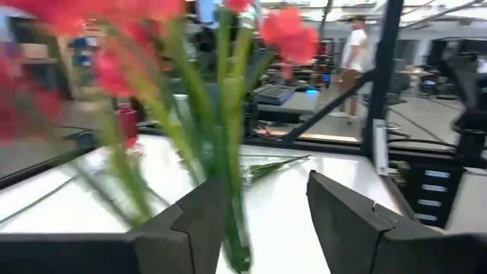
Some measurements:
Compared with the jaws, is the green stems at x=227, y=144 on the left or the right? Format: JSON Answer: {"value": "left"}
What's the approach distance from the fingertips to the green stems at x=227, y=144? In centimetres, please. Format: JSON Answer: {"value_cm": 0.7}
